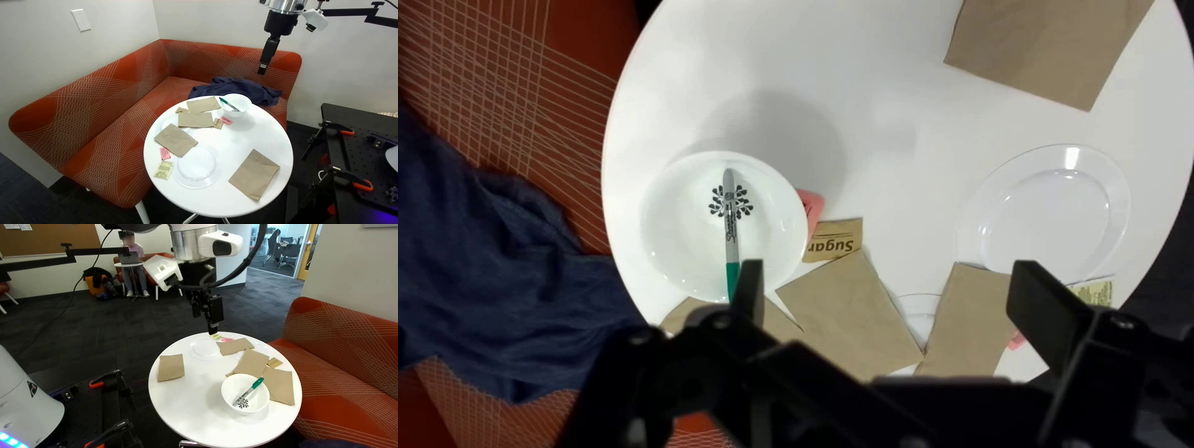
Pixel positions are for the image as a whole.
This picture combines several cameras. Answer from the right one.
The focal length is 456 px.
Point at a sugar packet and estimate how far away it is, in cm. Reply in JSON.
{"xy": [835, 240], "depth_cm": 47.8}
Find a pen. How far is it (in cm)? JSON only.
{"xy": [731, 230], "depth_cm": 44.2}
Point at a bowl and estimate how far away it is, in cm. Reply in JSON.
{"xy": [678, 230], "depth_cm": 44.0}
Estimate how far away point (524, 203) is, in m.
0.725
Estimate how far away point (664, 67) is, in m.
0.402
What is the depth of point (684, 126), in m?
0.425
